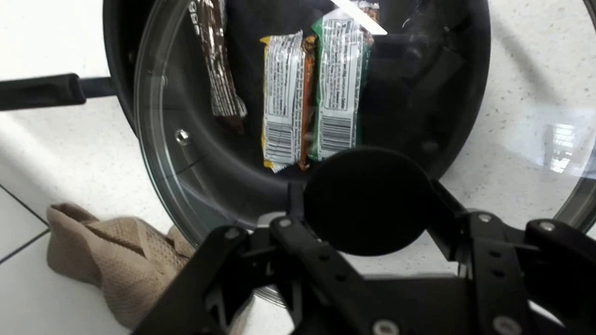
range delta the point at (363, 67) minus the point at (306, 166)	-5 centimeters
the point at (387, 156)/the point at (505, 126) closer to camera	the point at (387, 156)
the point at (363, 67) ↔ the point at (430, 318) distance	21 centimeters
